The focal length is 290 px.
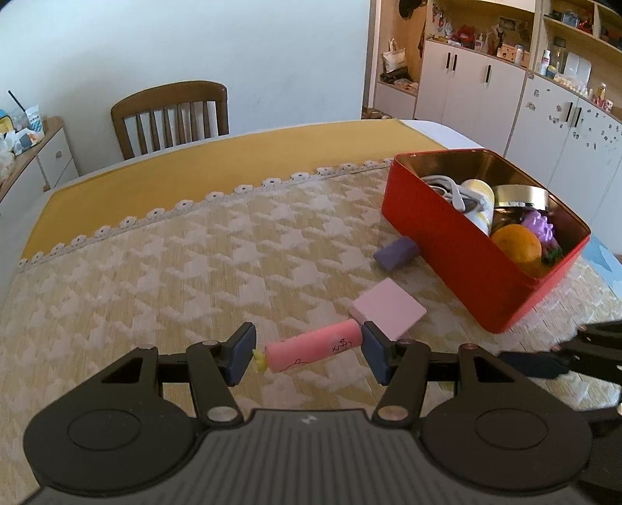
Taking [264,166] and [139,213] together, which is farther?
[264,166]

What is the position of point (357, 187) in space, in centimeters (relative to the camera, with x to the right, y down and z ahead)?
(5.9, -8.7, 33.9)

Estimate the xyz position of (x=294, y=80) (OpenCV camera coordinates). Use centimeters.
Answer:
(-6.0, -73.9, 104.4)

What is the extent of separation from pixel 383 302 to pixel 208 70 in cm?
107.5

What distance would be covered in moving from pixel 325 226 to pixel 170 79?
97.5cm

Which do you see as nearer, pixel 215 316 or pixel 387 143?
pixel 215 316

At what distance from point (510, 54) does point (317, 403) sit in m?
2.466

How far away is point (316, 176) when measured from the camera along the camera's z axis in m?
0.350

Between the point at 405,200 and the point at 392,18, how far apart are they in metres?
3.175

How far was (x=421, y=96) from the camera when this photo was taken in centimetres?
219.6

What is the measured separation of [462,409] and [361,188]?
306 millimetres

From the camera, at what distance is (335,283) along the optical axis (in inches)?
9.19

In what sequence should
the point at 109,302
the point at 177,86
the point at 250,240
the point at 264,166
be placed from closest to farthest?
the point at 109,302 → the point at 250,240 → the point at 264,166 → the point at 177,86

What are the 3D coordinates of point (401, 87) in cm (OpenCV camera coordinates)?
(91.7, -170.1, 240.6)

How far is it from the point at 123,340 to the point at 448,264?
269 millimetres

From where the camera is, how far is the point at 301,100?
1120mm

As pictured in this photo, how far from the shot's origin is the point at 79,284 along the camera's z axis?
21.8 centimetres

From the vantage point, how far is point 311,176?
0.349 metres

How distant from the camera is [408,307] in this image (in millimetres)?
204

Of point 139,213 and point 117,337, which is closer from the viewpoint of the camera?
point 117,337

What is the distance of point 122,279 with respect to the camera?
8.94 inches

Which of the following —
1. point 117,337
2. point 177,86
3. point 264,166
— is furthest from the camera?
point 177,86

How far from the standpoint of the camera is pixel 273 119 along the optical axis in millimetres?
1127
